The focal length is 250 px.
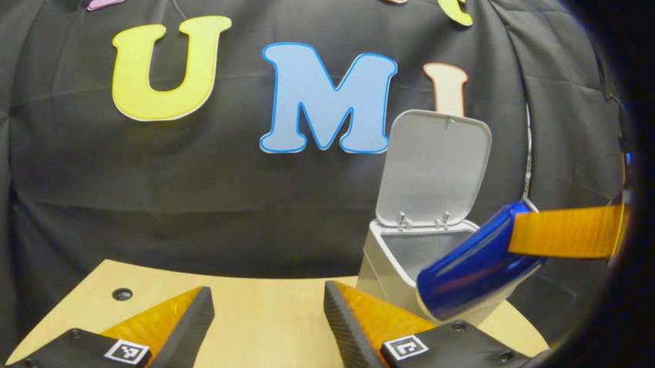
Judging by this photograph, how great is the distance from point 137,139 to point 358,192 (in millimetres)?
650

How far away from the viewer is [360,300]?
124mm

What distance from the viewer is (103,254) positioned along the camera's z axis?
51.9cm

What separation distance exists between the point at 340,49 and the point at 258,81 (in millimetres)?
273

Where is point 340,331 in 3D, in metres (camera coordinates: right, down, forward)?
(0.012, 0.085, 0.106)

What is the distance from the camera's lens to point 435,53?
0.730m

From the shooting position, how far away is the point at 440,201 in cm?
41.7

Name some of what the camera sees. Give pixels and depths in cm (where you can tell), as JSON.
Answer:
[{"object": "blue can", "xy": [476, 273]}, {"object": "bin", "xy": [388, 260], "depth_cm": 31.8}]

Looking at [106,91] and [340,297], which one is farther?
[106,91]

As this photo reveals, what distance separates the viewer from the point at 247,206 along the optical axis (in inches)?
25.15

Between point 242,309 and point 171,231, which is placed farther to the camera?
point 171,231

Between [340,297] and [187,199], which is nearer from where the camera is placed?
[340,297]

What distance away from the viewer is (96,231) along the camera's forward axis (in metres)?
0.498

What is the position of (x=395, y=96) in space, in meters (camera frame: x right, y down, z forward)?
(0.226, -0.302, 0.718)

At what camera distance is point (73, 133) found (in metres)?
0.403

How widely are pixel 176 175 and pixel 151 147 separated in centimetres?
11.1

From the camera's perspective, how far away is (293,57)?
0.589m

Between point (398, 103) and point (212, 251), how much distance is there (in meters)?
0.761
